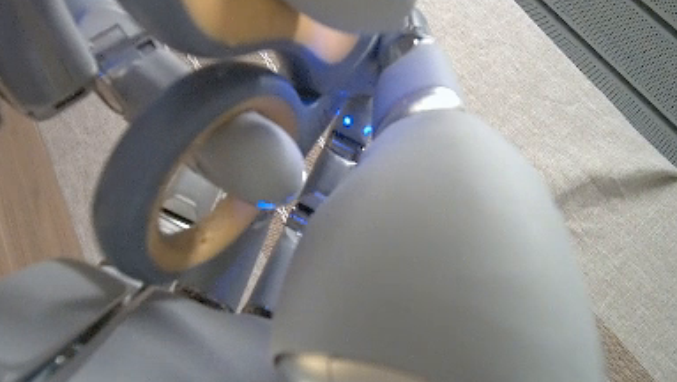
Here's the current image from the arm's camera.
By my estimate, the spot at [115, 137] is 62.3 centimeters from the camera.
A straight line from the spot at [483, 84] to the spot at [9, 200] would be 68.0 centimeters long.
In the real scene, the spot at [115, 137] and the spot at [561, 80] are separated by 73.6 centimeters, point to point.
The distance from the camera to the spot at [483, 84] is 67.6 centimeters.
Seen from the camera, the spot at [631, 342] lies at a depth of 51.8 centimeters.
